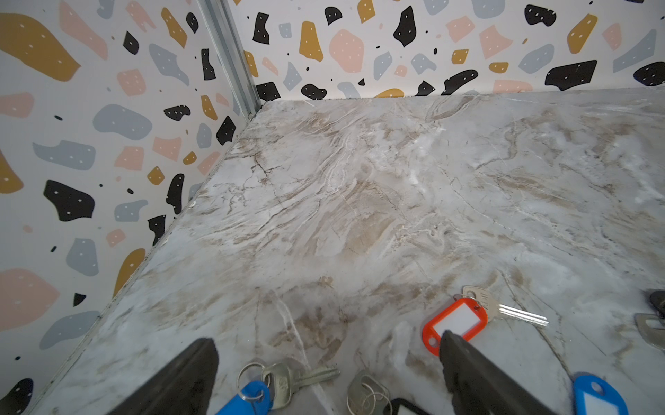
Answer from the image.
Camera-to-red-tagged key at x=455, y=322 range? (in centimetres) 16.3 centimeters.
what is distance between the red-tagged key at x=455, y=322 and the point at x=209, y=110
(in centimetres) 43.7 centimeters.
Depth reading at the point at x=269, y=229? (in centimetres) 24.5 centimeters.
If I'm looking through this camera, how far away is the point at x=409, y=315? (in centimetres) 17.3 centimeters.
I'd like to know how much farther the point at x=69, y=370 is than the blue-tagged key at x=252, y=395 from where the camera is. (in centimetres) 3.4 centimeters.
